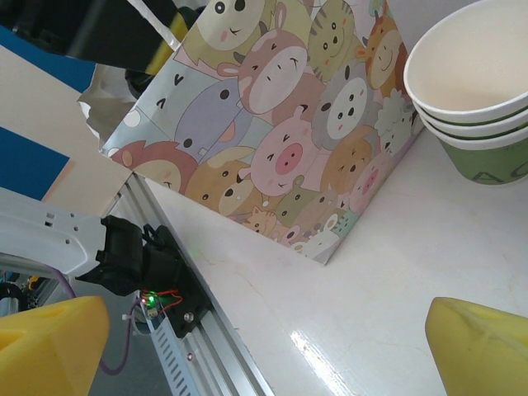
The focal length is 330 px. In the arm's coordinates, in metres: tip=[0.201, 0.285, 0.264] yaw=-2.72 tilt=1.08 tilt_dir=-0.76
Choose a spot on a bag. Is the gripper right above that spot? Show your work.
Bag: at (275, 120)
Going straight down, the gripper lands at: (434, 350)
Gap right in the picture ≈ -0.034 m
Gap up in the picture ≈ 0.134 m
Picture right, in the arm's axes = (cos(yaw), sin(yaw)) = (cos(-2.72), sin(-2.72)) = (-0.912, -0.409)
Picture up, in the arm's axes = (-sin(yaw), cos(yaw)) = (0.409, -0.912)
Move = gap right × picture right + gap up × picture up = -0.034 × (-0.912, -0.409) + 0.134 × (0.409, -0.912) = (0.086, -0.108) m
Goal = tip + move = (0.201, 0.285) + (0.086, -0.108) = (0.287, 0.177) m
Distance to move = √(0.086² + (-0.108)²) = 0.138 m
Lined up (within 0.02 m)? 0.138 ≥ 0.02, so no
